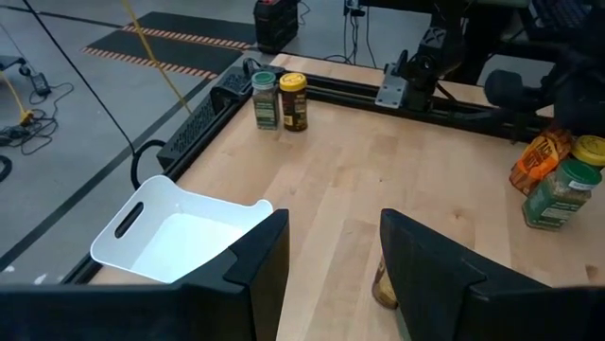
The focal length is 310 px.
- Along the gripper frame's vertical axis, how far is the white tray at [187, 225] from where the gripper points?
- 7.1 inches down
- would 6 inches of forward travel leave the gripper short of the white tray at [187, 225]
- yes
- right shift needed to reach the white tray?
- no
